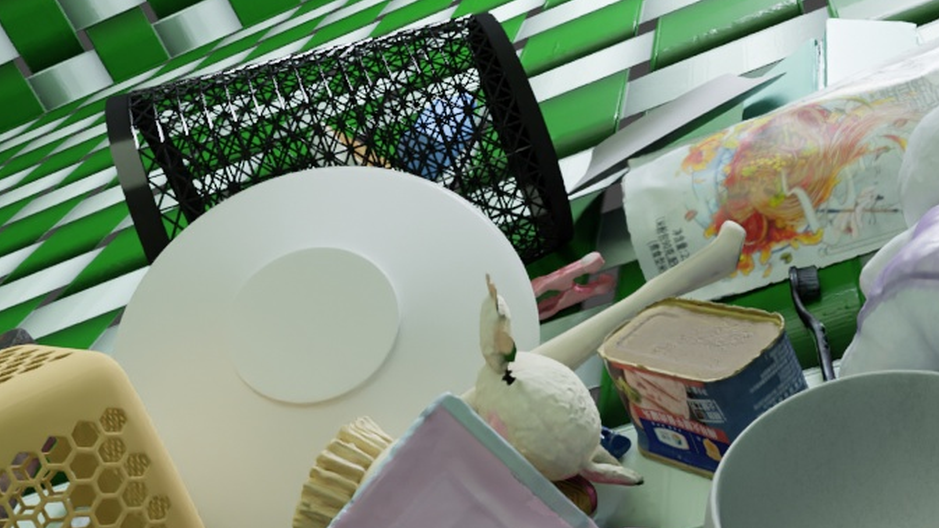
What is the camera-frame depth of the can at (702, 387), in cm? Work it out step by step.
Edge pixels: (627, 414), (791, 342)
Actual size across the view ≈ 8.0 cm
Apparent size = √((791 − 627)² + (414 − 342)²) = 179 px
Focal length ≈ 1280 px
Depth = focal length × actual size / apparent size = 1280 × 8.0 / 179 = 57.2 cm
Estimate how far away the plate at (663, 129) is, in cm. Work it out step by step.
Edge pixels: (570, 192), (767, 74)
Actual size across the view ≈ 15.6 cm
Apparent size = √((767 − 570)² + (192 − 74)²) = 230 px
Depth = focal length × actual size / apparent size = 1280 × 15.6 / 230 = 86.8 cm
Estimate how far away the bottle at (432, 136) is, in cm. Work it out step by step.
Edge pixels: (403, 168), (476, 104)
Actual size across the view ≈ 8.9 cm
Apparent size = √((476 − 403)² + (168 − 104)²) = 97 px
Depth = focal length × actual size / apparent size = 1280 × 8.9 / 97 = 117.4 cm
